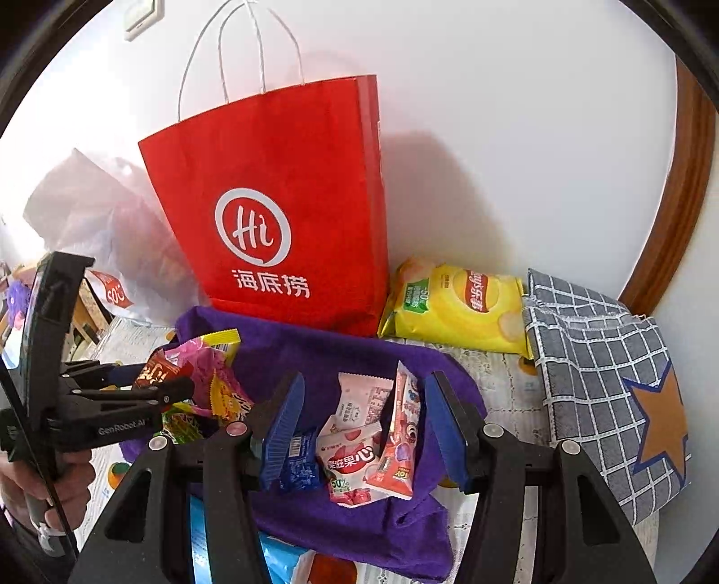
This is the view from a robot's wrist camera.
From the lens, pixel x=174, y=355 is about 9.4 in away.
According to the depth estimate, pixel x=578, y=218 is 11.2 in from the camera.
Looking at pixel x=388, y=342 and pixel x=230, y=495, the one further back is pixel x=388, y=342.
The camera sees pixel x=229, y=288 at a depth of 11.7 in.
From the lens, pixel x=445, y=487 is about 8.0 in away.
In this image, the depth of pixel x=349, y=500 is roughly 7.4 in.
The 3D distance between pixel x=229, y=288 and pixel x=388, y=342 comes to 7.6 in.
